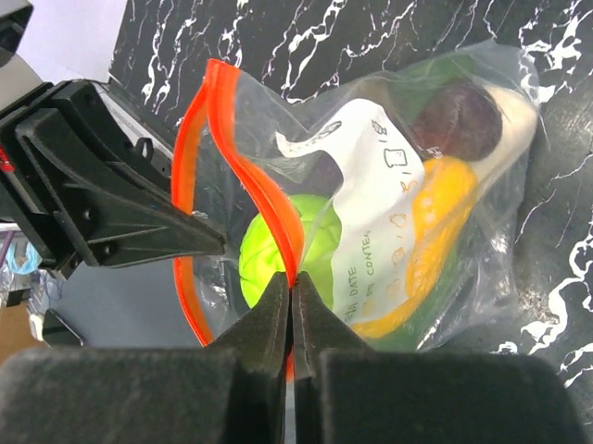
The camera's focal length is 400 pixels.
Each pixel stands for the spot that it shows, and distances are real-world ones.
the spot at [10, 28] → the spot at [540, 45] length ... 36 centimeters
distant one of the spot at [254, 309], the spot at [145, 418] ... The spot at [254, 309]
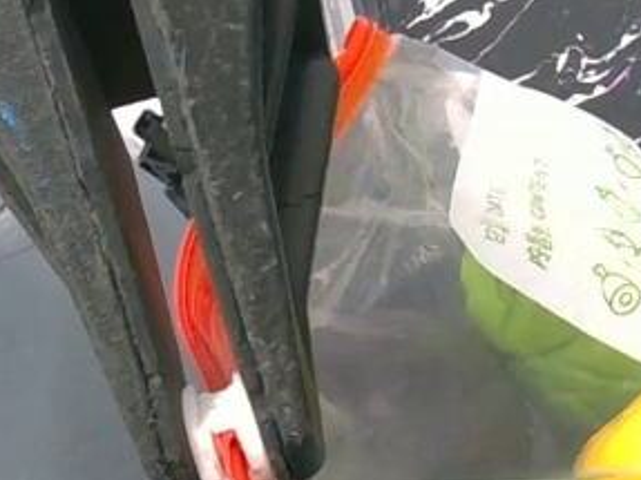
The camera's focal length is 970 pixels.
the spot at [152, 360] → the spot at [72, 83] length ... 3 centimeters
distant one of the spot at [179, 438], the spot at [633, 128] ... The spot at [633, 128]
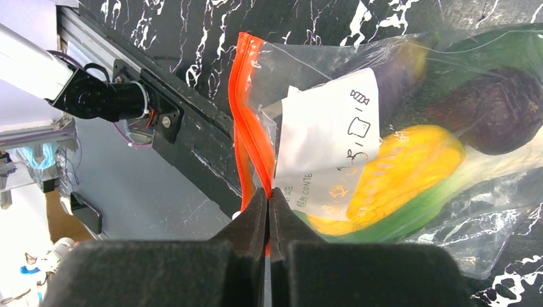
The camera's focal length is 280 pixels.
the spot at [18, 84] → the spot at [517, 239] length ... 56 centimeters
distant one of the spot at [517, 239], the spot at [152, 112] ... The spot at [152, 112]
